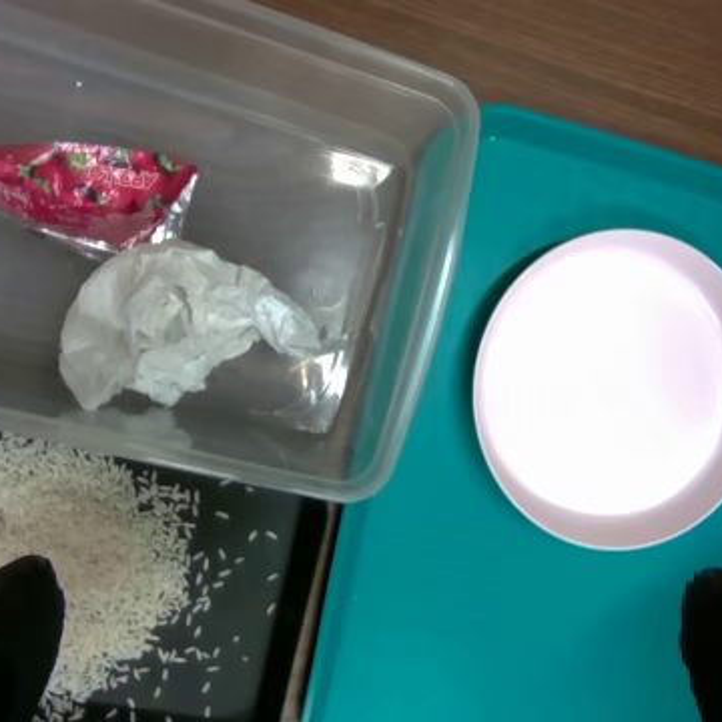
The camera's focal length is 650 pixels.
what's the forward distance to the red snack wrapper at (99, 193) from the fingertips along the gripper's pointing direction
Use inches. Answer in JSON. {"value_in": 10.2}
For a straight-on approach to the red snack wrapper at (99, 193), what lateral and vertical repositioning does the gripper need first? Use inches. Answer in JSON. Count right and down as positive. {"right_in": -5.5, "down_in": -0.2}
